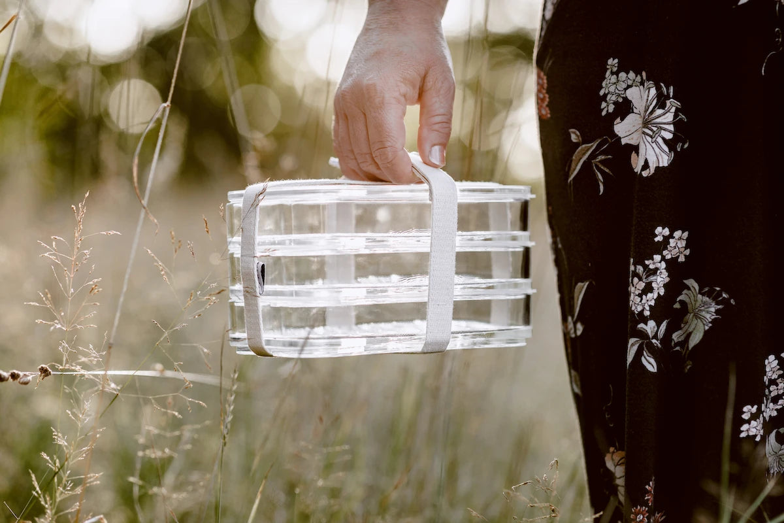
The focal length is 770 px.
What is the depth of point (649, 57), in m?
0.46
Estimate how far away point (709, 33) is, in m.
0.46
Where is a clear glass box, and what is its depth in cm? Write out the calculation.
Pixel: (381, 267)
Endpoints: (230, 270), (529, 263)
Span in pixels = sqrt((529 - 230)^2 + (270 - 263)^2) = 299 px
True span ≈ 21.7 cm
Distance = focal length * true span / span in pixels = 770 * 21.7 / 299 = 55.9 cm
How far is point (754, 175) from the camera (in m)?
0.44
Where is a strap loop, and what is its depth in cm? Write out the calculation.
Pixel: (440, 254)
Endpoints: (438, 169), (441, 351)
Span in pixels = sqrt((441 - 438)^2 + (351 - 169)^2) = 182 px
True span ≈ 11.3 cm
Distance = focal length * true span / span in pixels = 770 * 11.3 / 182 = 47.8 cm
